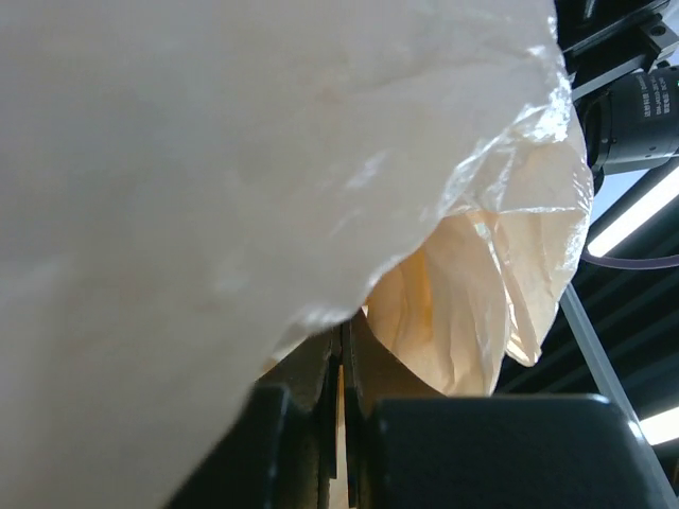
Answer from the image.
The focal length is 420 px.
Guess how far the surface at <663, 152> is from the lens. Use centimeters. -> 27.3 centimeters
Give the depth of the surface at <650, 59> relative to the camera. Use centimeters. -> 19.8 centimeters
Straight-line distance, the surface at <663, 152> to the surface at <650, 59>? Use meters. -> 0.103 meters
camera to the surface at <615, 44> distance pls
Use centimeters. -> 20.4 centimeters
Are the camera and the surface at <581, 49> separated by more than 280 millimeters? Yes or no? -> no
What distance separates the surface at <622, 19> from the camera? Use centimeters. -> 19.0 centimeters
